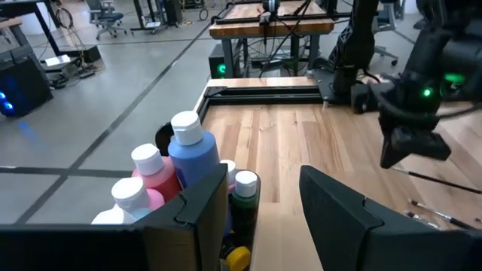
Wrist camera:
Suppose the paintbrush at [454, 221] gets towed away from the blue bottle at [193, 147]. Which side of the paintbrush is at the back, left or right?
Left
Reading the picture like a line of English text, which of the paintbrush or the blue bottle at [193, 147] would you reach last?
The paintbrush
